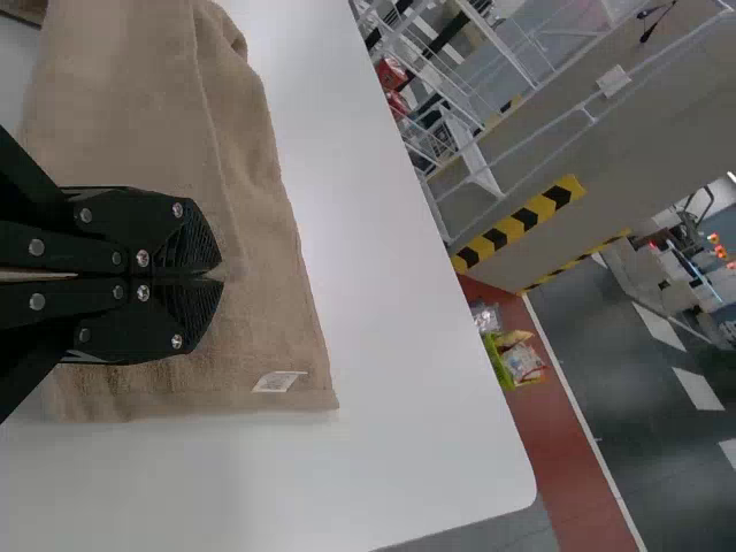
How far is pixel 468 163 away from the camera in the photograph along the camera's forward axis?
7.284ft

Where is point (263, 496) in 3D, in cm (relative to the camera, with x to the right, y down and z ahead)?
(-6.5, 13.3, 26.7)

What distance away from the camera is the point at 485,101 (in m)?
2.558

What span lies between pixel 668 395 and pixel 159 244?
5657 millimetres

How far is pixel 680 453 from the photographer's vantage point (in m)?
3.804

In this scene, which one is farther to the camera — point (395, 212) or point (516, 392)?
point (516, 392)

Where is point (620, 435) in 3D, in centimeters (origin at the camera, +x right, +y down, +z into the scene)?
(168.9, 111.0, 306.9)

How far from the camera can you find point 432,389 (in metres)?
0.439

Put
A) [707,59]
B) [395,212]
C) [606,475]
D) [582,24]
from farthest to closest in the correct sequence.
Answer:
[606,475]
[582,24]
[707,59]
[395,212]

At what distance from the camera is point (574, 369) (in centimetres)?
313.1

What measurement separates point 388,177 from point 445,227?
2.080 m

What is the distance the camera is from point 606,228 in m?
2.574

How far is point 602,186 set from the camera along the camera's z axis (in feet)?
7.261

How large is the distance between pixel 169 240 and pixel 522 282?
294.5cm

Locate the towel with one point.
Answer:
[138, 115]

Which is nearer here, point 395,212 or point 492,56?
point 395,212

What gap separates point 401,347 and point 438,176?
8.020 feet

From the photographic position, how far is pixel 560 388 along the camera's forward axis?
2782 millimetres
